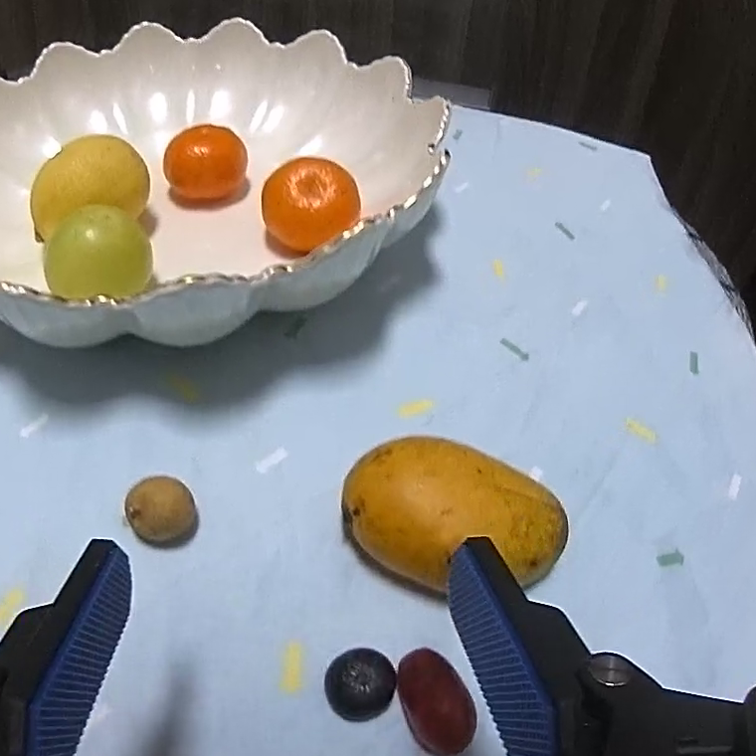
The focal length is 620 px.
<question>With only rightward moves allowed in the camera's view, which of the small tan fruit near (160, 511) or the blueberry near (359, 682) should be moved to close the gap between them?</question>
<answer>The small tan fruit.</answer>
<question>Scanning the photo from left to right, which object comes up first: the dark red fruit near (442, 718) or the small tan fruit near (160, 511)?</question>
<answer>The small tan fruit.</answer>
